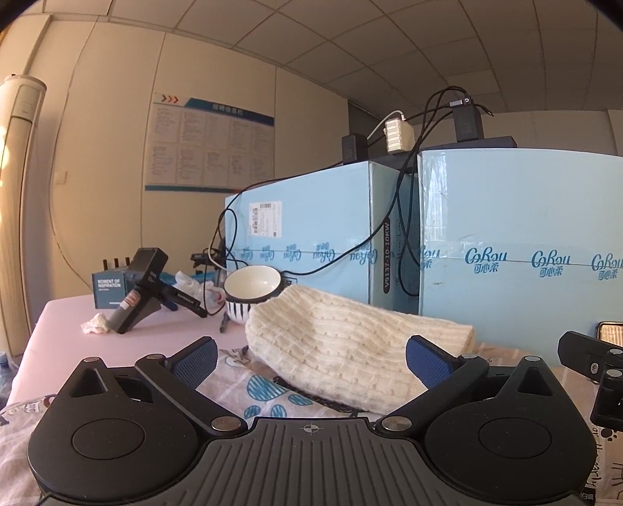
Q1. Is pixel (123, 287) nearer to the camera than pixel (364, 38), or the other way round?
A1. pixel (123, 287)

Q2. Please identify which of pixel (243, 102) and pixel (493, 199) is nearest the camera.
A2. pixel (493, 199)

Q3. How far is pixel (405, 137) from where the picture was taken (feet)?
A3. 1.4

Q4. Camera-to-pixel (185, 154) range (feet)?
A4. 6.3

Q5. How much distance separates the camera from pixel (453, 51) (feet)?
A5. 6.3

